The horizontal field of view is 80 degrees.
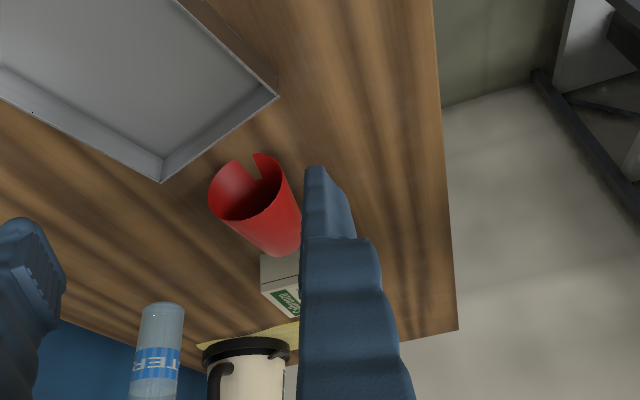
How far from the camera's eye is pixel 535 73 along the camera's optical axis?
1.296 meters

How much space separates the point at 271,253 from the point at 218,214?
0.080 meters

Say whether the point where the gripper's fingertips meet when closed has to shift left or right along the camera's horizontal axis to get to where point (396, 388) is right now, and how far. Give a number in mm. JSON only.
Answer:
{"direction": "right", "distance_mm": 20}

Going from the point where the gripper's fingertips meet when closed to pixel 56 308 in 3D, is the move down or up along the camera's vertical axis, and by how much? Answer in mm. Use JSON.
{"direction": "down", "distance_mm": 44}

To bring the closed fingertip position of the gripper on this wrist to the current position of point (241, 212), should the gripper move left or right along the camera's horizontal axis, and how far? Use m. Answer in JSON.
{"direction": "left", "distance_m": 0.076}

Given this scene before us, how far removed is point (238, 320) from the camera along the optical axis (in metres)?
0.681

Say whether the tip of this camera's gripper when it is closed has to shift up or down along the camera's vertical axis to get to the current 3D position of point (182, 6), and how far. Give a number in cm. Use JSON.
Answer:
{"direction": "up", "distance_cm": 11.1}

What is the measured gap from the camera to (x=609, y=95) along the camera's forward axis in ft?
3.995

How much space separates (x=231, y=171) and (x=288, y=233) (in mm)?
82

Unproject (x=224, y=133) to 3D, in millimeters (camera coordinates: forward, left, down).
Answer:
(302, 75, -52)

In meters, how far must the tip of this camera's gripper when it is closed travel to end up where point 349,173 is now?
0.212

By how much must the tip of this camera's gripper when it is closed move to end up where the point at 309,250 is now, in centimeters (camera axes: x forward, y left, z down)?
(-7.9, -0.3, 1.5)

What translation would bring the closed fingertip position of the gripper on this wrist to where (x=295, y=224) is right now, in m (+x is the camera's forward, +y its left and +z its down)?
(0.187, 0.018, 0.024)

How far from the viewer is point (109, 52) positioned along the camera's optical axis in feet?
0.869

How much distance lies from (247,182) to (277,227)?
2.59 inches

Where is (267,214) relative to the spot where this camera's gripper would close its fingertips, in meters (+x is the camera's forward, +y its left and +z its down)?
(0.137, 0.039, 0.013)

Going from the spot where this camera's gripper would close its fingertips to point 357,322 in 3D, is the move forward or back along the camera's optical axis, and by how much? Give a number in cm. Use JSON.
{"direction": "back", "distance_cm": 10.8}

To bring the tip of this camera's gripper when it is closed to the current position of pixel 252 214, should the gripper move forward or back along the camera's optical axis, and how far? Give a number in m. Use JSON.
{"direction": "forward", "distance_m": 0.223}

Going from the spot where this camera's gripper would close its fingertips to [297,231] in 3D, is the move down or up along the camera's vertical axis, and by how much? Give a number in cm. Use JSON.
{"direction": "down", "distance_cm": 3.2}

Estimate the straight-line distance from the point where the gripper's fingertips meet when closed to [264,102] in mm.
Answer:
121
